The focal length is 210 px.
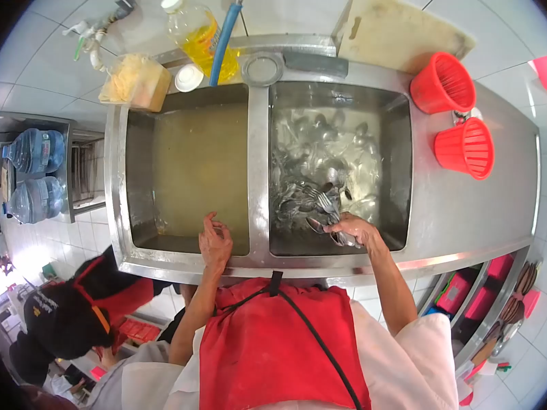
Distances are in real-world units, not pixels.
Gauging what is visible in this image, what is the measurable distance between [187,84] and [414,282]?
1973mm

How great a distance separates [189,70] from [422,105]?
0.640m

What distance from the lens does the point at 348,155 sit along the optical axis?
684mm

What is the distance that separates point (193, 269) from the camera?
0.546 meters

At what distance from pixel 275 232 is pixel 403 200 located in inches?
16.19

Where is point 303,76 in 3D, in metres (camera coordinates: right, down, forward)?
(0.074, -0.336, 0.470)

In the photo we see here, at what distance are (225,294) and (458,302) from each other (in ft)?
5.886

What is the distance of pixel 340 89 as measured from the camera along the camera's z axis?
0.614m

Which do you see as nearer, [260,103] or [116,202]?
[260,103]

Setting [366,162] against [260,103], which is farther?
[366,162]

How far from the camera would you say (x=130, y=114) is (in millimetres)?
504

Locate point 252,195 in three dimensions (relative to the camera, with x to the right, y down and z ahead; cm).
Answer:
(-5.2, -2.4, 51.7)

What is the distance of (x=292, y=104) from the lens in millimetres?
659

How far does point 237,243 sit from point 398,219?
53.0cm

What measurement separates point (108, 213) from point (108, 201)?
4.1 cm

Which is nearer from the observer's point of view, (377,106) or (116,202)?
(116,202)

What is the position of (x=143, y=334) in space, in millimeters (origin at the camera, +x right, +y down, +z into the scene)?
(-1067, 1034, 1209)

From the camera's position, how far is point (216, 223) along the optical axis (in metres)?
0.562

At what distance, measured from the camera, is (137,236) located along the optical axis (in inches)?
22.82

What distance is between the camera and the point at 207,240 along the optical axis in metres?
0.501

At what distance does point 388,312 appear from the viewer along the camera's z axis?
0.365m
